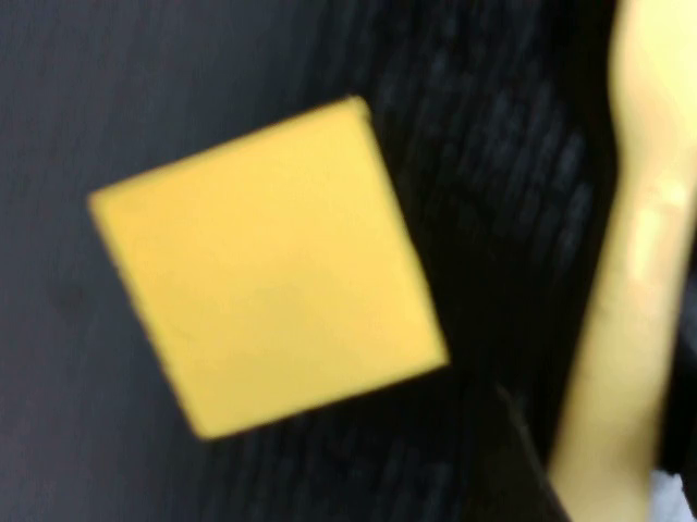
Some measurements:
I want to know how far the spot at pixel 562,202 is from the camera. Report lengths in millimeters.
Approximately 120 millimeters.

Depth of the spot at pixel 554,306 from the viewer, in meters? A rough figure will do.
Approximately 0.12 meters.

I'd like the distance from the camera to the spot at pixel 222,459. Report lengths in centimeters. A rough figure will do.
Approximately 14 centimeters.

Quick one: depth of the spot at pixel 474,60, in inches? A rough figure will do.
Approximately 5 inches.

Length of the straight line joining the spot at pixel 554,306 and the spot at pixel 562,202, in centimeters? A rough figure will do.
Approximately 2 centimeters.

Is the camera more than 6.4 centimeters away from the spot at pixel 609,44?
Yes.

